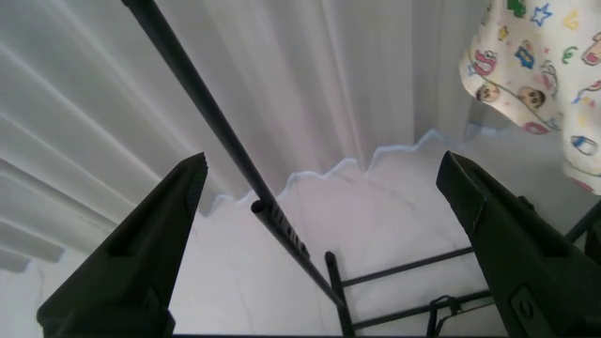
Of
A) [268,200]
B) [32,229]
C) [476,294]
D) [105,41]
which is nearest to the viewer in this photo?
[268,200]

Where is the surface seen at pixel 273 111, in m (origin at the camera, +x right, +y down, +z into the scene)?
(-0.079, -0.217, 1.105)

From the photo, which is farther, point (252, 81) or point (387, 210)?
point (387, 210)

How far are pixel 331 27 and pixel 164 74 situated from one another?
51.1cm

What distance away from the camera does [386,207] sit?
47.61 inches

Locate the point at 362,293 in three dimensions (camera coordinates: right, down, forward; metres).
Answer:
(0.230, 0.422, 1.052)

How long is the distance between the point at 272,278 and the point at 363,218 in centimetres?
42.4

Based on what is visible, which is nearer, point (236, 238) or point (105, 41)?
point (105, 41)

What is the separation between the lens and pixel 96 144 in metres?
1.040

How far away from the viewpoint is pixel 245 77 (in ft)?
3.216

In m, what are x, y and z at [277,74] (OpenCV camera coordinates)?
(-0.058, -0.312, 0.985)

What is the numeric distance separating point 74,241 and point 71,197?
30.8cm

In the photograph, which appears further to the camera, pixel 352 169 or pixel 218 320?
pixel 352 169

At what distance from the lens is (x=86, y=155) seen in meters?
1.052

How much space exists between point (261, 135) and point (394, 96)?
51.7 cm

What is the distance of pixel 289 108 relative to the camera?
1.101m

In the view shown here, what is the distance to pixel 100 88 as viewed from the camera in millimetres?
908

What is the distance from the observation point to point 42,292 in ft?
4.706

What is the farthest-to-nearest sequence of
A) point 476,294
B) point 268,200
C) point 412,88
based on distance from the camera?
point 412,88 → point 476,294 → point 268,200

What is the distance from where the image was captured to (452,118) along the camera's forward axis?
1.204 m

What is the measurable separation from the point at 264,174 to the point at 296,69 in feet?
1.584

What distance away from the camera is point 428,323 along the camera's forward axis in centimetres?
93.9

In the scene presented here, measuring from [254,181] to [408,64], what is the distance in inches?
31.12
